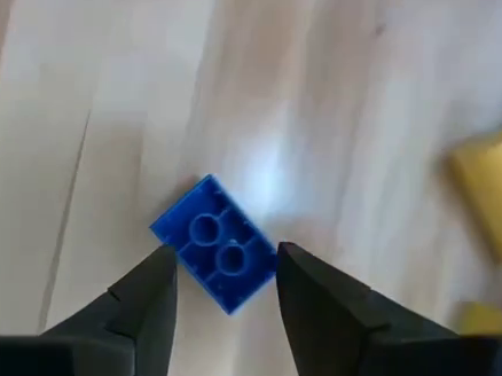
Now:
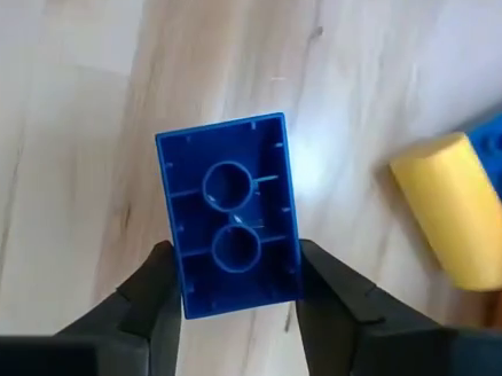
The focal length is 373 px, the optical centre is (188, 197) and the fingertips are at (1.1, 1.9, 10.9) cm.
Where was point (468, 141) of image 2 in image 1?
out of view
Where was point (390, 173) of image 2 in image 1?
[450, 166]
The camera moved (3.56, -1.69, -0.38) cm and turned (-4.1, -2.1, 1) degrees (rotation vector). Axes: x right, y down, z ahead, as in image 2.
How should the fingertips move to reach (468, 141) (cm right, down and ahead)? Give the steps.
Same point in image 1: out of view, so can't triangulate
Depth: about 14.5 cm
Right of the camera = (x - centre x) * depth / focal length = (468 - 188) * 14.5 / 373 = 10.9 cm
Down from the camera = (y - centre y) * depth / focal length = (141 - 197) * 14.5 / 373 = -2.2 cm
Offset = (right, down, depth) - fingertips = (10.9, -2.2, 14.5) - (1.1, 1.9, 10.9) = (9.8, -4.1, 3.6) cm
If I closed now, would that point be between the fingertips? no
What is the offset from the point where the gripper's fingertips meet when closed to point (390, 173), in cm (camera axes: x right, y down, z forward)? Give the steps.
Same point in image 1: (450, 166)
Lens distortion: small
Corrected for the turn = (450, 166) rotated by (4.1, 2.1, -1) degrees = (473, 133)
Disparity in x = 473 - 390 = 83 px
Pixels from centre = 473 - 188 = 285 px
Depth = (focal length * move right - pixels from centre * move ahead) / disparity = (373 * 3.56 - 285 * (-0.38)) / 83 = (1327.88 - (-108.3)) / 83 = 1436.18 / 83 = 17.3 cm
Right of the camera = (x - centre x) * depth / focal length = (390 - 188) * 17.3 / 373 = 9.4 cm
Down from the camera = (y - centre y) * depth / focal length = (173 - 197) * 17.3 / 373 = -1.1 cm
Offset = (right, down, depth) - fingertips = (9.4, -1.1, 17.3) - (1.1, 1.9, 10.9) = (8.3, -3.0, 6.4) cm
If I closed now, would that point be between the fingertips? no
